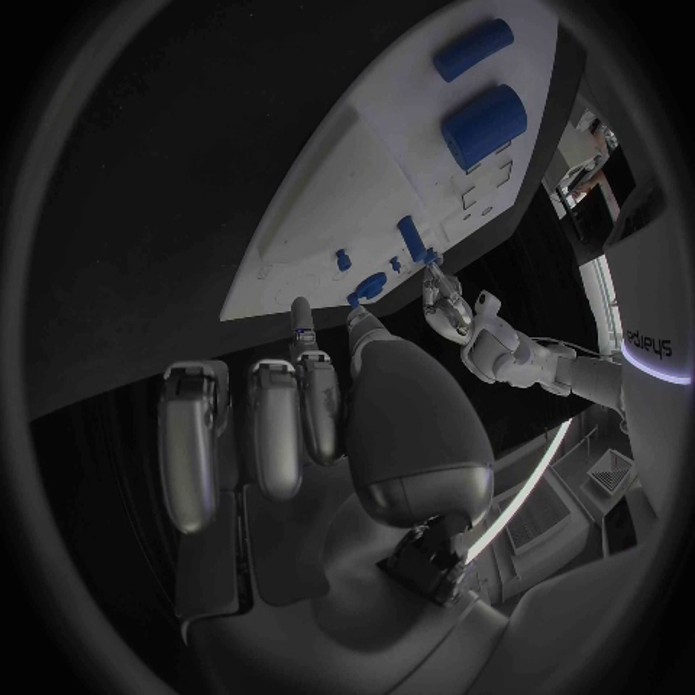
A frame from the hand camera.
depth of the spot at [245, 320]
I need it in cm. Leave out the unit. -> 25.3
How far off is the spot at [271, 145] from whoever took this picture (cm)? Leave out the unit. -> 8.3
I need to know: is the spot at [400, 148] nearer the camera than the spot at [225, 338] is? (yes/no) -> yes
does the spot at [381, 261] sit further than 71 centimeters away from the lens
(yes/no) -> no
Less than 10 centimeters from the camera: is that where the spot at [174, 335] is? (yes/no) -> no
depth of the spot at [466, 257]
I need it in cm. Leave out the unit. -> 51.2
